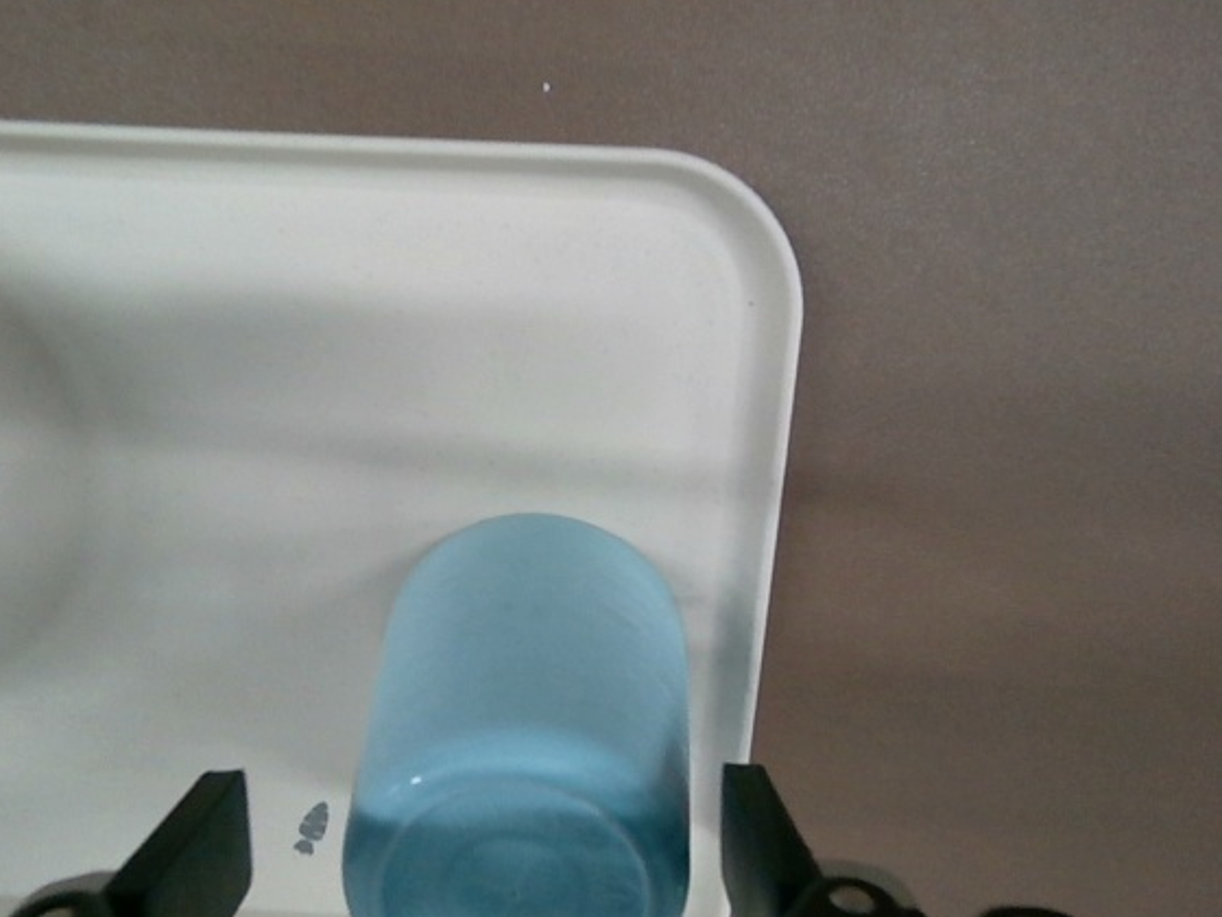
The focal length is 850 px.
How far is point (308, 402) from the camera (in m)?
0.196
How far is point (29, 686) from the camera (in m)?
0.215
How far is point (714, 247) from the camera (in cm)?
18.5
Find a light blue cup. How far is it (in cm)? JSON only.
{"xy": [524, 730], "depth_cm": 12.7}
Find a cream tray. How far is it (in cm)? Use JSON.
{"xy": [273, 265], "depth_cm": 18.9}
